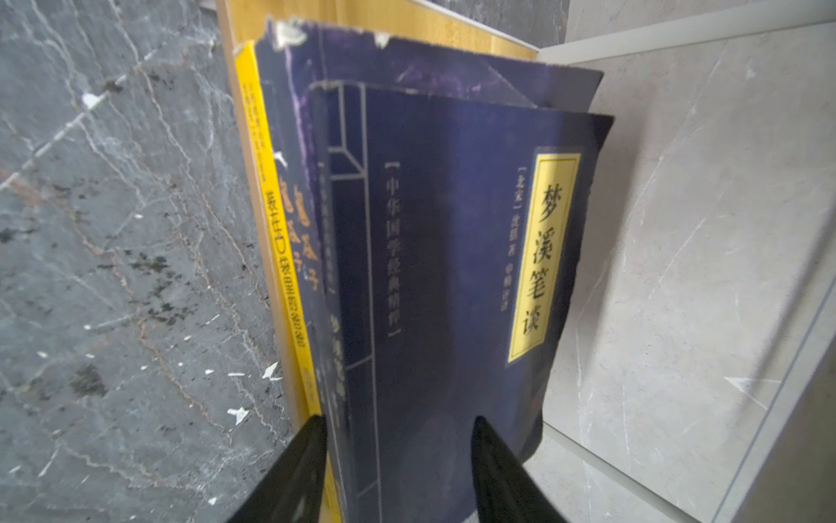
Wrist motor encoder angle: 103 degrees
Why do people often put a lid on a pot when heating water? A lid keeps heat and steam in, so the water boils faster.
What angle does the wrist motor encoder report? 103 degrees
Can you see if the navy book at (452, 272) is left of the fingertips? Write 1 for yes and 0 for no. 0
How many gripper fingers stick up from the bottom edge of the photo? Two fingers
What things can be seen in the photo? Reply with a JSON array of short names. ["books", "gripper fingers", "marble-patterned surface", "wooden board"]
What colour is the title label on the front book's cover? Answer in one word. Yellow
